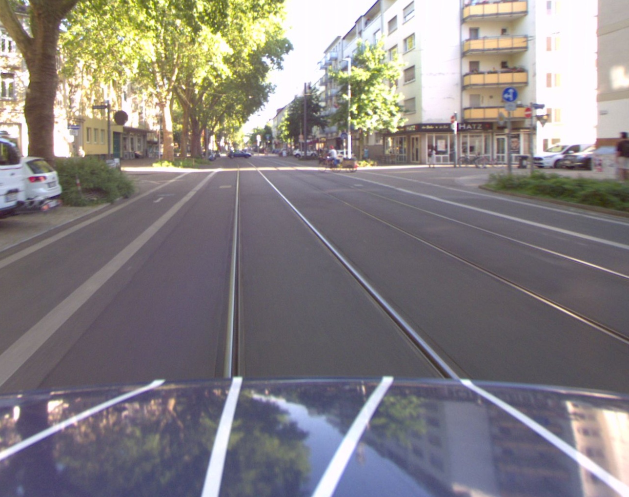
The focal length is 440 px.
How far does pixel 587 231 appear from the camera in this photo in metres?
10.0

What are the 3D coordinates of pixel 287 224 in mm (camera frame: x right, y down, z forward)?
(-644, -533, 9777)

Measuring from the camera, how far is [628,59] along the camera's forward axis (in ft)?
60.1

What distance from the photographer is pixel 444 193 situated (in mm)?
17067

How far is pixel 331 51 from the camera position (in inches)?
2698

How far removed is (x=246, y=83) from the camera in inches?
1885

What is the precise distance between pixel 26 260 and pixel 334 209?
757 centimetres

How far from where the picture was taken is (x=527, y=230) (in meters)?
9.78

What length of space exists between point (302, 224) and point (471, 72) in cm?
3221

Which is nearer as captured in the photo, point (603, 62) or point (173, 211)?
point (173, 211)

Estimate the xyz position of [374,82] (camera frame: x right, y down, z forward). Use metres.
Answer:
(4.72, -13.23, 34.96)

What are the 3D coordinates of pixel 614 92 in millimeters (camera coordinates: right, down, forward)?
(11793, -6396, 19190)

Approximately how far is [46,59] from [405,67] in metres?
34.0

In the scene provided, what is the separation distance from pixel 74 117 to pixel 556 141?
43.1 meters

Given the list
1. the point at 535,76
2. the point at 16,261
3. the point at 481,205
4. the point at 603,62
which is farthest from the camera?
the point at 535,76

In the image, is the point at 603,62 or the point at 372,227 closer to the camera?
the point at 372,227

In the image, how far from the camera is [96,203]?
493 inches

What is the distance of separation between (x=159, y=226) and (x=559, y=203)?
11070 millimetres

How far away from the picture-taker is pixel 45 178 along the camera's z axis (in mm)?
10241

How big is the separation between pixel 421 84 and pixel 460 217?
29031mm

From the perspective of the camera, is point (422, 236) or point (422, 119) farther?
point (422, 119)

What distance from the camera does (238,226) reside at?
948 cm

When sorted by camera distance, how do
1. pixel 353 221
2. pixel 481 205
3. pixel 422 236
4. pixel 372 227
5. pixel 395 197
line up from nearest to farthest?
pixel 422 236
pixel 372 227
pixel 353 221
pixel 481 205
pixel 395 197
